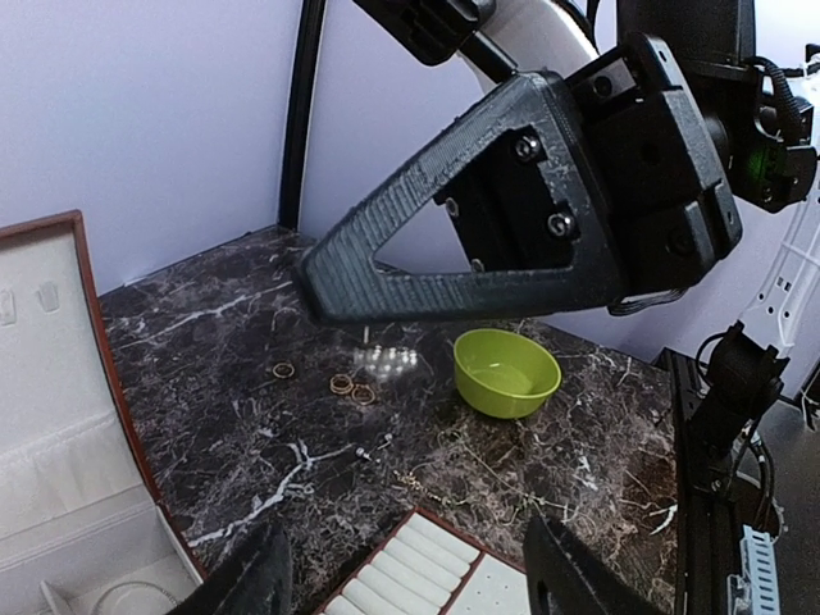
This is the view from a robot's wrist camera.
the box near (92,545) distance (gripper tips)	22.1 cm.
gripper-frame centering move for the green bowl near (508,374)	Right 11.4 cm and down 16.7 cm.
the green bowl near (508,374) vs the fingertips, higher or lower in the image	Higher.
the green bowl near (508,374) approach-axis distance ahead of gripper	33.6 cm.
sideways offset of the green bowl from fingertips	Right 11.4 cm.
